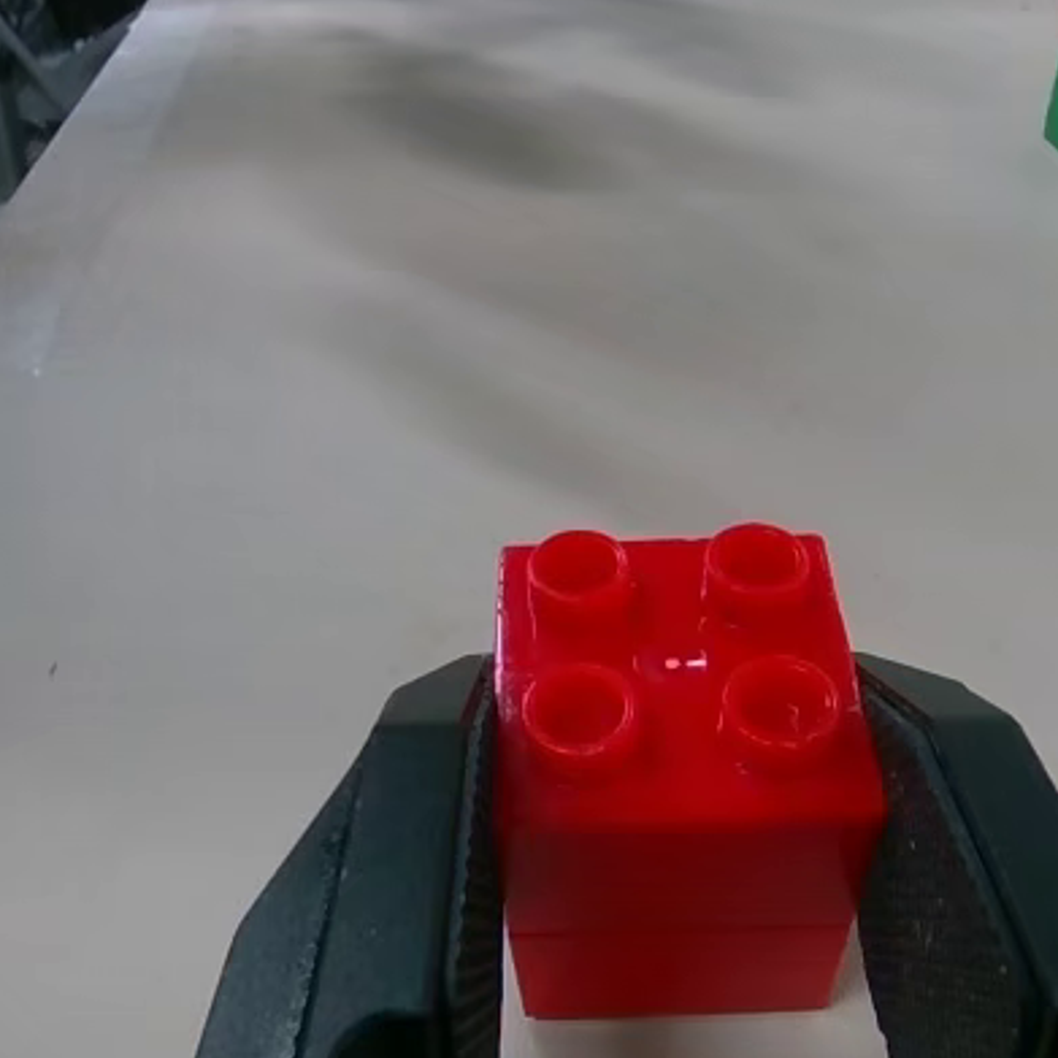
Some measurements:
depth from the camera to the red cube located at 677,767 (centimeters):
8.0
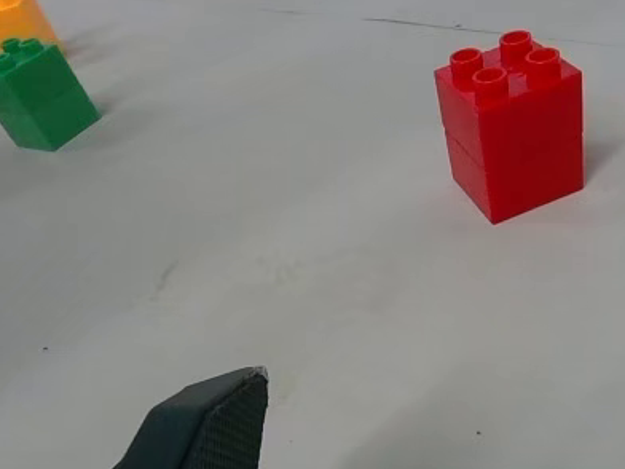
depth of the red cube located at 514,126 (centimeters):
16.2
